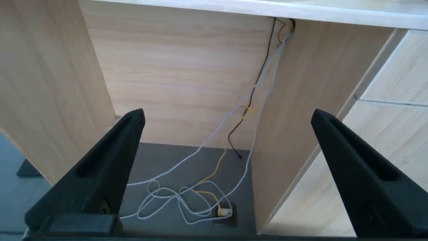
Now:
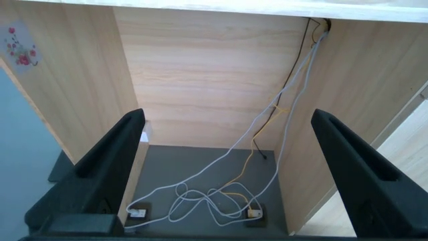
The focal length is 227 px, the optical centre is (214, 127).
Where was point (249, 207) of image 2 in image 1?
[218, 206]
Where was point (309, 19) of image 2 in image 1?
[275, 19]
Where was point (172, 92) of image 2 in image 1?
[144, 88]
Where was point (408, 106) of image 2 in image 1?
[345, 106]
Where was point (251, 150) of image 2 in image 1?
[224, 149]
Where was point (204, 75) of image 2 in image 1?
[175, 72]
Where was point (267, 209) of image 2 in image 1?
[237, 208]
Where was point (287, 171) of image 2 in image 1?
[257, 171]
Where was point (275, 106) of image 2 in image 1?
[247, 106]
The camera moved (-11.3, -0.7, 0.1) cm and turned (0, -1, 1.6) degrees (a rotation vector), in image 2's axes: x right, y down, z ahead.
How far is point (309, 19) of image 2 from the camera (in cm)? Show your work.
Match in image 1: (275, 19)
Lens distortion: small
With the camera's turn undone = (275, 19) rotated by (0, 1, -1.6) degrees = (276, 17)
Parallax in x = 276 - 309 = -33 px
Pixels from centre = 276 - 214 = 62 px
Depth = (focal length * move right - pixels from centre * move ahead) / parallax = (227 * (-11.3) - 62 * 0.1) / (-33) = (-2565.1 - 6.2) / (-33) = -2571.3 / (-33) = 77.9 cm
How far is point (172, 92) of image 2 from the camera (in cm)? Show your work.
Match in image 1: (144, 88)
Lens distortion: small
With the camera's turn undone = (144, 88) rotated by (0, 1, -1.6) degrees = (147, 90)
Parallax in x = 147 - 172 = -25 px
Pixels from centre = 147 - 214 = -67 px
Depth = (focal length * move right - pixels from centre * move ahead) / parallax = (227 * (-11.3) - (-67) * 0.1) / (-25) = (-2565.1 - (-6.7)) / (-25) = -2558.4 / (-25) = 102.3 cm
